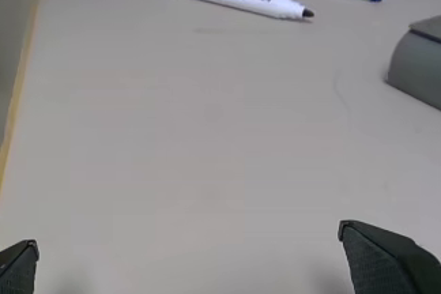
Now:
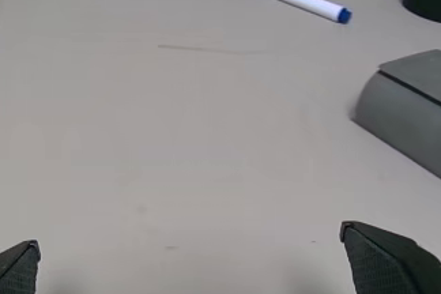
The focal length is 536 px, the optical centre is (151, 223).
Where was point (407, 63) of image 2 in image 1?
[439, 21]
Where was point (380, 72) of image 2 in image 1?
[411, 31]
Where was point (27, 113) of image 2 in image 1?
[86, 91]
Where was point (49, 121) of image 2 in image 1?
[106, 97]
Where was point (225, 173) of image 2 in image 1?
[270, 130]
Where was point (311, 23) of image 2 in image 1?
[344, 5]
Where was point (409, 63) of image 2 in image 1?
[440, 21]
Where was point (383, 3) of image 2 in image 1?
out of view
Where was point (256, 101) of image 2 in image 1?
[296, 71]
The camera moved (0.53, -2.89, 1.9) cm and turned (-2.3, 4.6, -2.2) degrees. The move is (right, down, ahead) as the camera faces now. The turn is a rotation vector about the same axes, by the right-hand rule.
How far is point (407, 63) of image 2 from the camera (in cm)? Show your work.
Match in image 1: (439, 21)
Lens distortion: too large to triangulate
Depth by eye ≈ 24.5 cm
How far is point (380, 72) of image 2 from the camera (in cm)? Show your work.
Match in image 1: (411, 31)
Lens distortion: small
Corrected for the turn = (411, 31) rotated by (2.3, -4.6, 2.2) degrees = (370, 23)
Disparity in y = 23 − 72 = -49 px
Pixels from centre = 23 − 223 = -200 px
Depth = (focal length × move down − pixels from centre × move ahead) ÷ disparity = (536 × (-2.89) − (-200) × 1.9) ÷ (-49) = (-1549.04 − (-380)) ÷ (-49) = -1169.04 ÷ (-49) = 23.9 cm
